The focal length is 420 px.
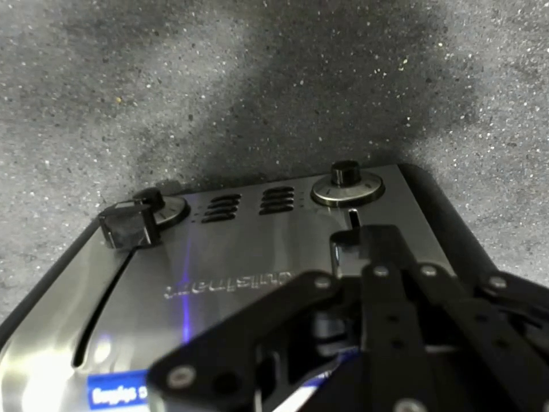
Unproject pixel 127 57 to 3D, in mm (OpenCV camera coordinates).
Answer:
(-102, -104, 301)

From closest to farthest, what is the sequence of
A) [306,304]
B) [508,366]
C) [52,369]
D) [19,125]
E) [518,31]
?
[508,366], [306,304], [52,369], [518,31], [19,125]

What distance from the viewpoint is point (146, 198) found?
28.9cm

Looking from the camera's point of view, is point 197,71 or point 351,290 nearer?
point 351,290

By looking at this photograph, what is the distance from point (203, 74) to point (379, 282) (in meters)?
0.233

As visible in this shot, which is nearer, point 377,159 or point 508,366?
point 508,366

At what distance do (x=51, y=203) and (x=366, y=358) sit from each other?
338mm

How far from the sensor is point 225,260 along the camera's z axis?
23.1 cm

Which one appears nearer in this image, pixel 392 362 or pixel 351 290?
pixel 392 362

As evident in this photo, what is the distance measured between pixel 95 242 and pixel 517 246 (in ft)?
1.140

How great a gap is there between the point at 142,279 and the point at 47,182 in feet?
0.557

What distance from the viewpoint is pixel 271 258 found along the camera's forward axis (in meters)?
0.223

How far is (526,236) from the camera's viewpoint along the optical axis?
0.361m

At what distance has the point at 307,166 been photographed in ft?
1.099

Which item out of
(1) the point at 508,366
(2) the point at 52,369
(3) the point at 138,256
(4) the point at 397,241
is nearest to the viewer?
(1) the point at 508,366

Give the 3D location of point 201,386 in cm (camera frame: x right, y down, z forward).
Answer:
(-1.4, 3.6, 8.4)

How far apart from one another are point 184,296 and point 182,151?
0.494 feet

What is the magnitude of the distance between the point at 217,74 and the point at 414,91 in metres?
0.146

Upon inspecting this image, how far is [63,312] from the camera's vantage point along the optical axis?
22.2cm

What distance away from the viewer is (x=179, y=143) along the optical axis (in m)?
0.328

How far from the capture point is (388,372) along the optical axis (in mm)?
77

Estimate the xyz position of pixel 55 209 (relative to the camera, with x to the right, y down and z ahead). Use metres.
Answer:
(-0.179, 0.003, 0.358)

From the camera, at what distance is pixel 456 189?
34.4 centimetres
